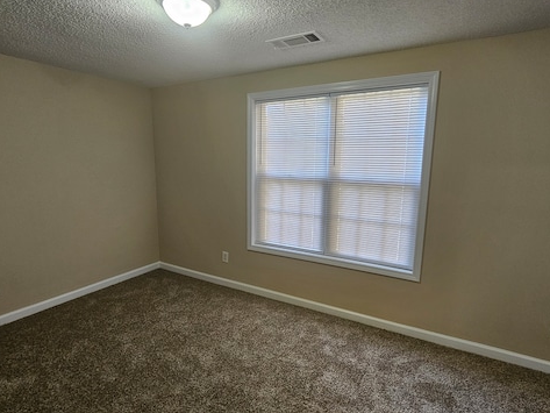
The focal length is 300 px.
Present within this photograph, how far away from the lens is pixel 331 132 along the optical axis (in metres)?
2.77

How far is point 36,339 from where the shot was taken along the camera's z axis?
96.7 inches

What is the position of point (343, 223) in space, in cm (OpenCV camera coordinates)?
(64, 17, 284)

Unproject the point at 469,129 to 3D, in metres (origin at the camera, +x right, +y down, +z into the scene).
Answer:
(1.42, -0.56, 2.22)

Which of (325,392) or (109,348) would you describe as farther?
(109,348)

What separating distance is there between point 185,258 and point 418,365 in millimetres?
2802

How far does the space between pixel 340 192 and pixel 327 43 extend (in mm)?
1228

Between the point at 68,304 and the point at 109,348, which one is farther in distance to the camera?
the point at 68,304

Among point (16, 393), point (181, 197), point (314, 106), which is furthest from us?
point (181, 197)

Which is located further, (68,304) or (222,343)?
(68,304)

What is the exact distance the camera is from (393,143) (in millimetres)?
2521

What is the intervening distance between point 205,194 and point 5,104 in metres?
1.92

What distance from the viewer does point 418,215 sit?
2462 mm

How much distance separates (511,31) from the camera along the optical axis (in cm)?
201

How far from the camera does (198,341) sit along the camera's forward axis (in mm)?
2451

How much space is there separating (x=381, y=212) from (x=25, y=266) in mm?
3296

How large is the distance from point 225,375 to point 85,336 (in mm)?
1301

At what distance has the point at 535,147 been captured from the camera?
2.04 meters

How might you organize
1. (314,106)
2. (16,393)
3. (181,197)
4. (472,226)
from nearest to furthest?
1. (16,393)
2. (472,226)
3. (314,106)
4. (181,197)

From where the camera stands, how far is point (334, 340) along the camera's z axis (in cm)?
250

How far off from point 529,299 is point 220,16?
282 centimetres

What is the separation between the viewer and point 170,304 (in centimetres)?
308

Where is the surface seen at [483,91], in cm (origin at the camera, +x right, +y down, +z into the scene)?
(147, -81, 215)
